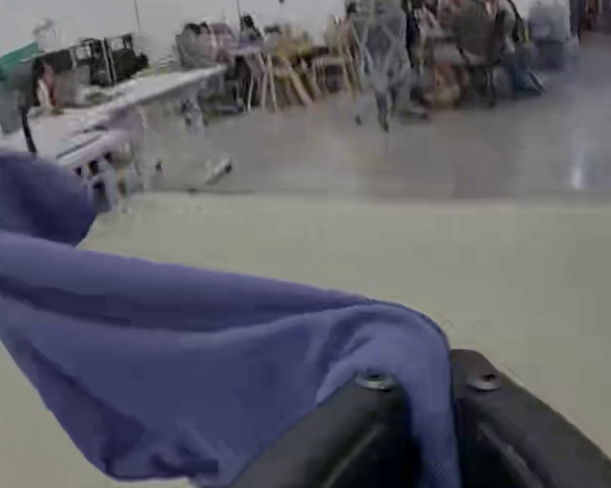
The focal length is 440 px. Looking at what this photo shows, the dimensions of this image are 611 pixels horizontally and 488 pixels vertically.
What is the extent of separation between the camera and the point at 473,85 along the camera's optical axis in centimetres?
399.1

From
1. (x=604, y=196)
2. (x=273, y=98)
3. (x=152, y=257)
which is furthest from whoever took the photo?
(x=273, y=98)

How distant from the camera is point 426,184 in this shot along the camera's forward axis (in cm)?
264.1

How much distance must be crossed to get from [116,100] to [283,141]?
1776 millimetres

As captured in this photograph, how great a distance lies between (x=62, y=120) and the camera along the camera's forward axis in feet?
7.116

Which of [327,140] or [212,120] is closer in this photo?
[327,140]

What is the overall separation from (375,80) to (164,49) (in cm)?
605.5

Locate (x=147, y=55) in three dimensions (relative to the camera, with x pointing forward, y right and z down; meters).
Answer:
(8.169, -3.408, -3.601)

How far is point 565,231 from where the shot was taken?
3.130 ft

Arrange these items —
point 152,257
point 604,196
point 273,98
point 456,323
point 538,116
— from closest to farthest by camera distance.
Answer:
point 456,323
point 152,257
point 604,196
point 538,116
point 273,98

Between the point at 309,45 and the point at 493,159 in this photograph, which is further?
the point at 309,45

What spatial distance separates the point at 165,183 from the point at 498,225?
287.0 cm

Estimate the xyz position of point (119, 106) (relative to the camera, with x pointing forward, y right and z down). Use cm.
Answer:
(223.6, -105.2, -69.1)

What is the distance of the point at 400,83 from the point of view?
138.31 inches

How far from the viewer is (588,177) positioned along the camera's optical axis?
2.289 meters

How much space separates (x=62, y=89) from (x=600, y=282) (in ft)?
9.948

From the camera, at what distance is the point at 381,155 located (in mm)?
3188

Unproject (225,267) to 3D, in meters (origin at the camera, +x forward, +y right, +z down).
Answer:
(1.141, -0.206, 0.063)

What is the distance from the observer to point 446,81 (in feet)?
12.657

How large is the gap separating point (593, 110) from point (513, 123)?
0.935 m

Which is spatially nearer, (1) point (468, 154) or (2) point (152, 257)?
(2) point (152, 257)

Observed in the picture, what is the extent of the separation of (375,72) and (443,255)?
9.615 feet

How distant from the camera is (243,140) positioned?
4157 millimetres
